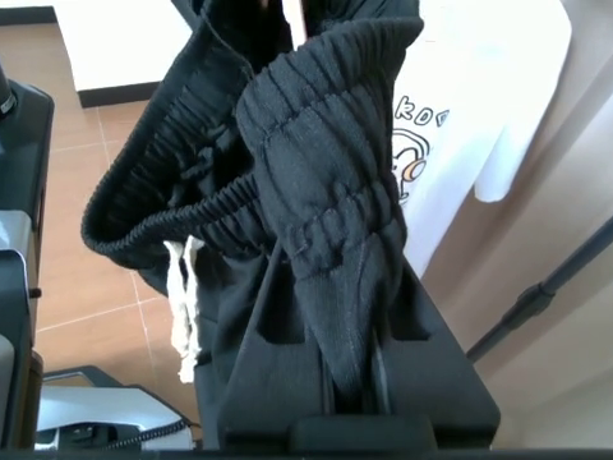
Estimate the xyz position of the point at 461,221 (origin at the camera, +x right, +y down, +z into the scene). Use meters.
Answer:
(0.381, -0.019, 1.015)

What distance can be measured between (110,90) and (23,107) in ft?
5.05

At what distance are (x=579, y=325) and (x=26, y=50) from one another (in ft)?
8.29

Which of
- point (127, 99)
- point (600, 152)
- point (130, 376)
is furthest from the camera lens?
point (127, 99)

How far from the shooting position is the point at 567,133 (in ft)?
2.39

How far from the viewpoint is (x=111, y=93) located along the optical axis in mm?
1874

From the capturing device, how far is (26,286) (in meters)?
0.39

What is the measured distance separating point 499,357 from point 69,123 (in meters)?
1.85

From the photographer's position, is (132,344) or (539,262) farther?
(132,344)

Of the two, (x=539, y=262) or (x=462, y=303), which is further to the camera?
(x=462, y=303)

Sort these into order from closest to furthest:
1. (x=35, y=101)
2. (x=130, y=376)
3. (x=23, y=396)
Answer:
(x=23, y=396) < (x=35, y=101) < (x=130, y=376)

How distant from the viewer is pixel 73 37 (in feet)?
5.50

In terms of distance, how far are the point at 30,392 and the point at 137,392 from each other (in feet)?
2.13

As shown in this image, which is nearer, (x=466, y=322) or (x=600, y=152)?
(x=600, y=152)

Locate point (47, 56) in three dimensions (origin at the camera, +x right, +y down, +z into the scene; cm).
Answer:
(-128.2, -85.9, 201.2)

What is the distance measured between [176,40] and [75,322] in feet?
4.19

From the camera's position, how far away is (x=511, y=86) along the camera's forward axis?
73.5 centimetres

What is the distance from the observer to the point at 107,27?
1701 mm

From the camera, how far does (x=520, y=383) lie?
3.462ft

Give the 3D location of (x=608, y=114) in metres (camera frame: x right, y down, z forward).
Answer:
(0.486, -0.186, 0.662)

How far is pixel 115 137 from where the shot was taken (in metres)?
1.75

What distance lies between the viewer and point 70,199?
150.1 cm

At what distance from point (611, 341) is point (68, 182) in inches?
67.88
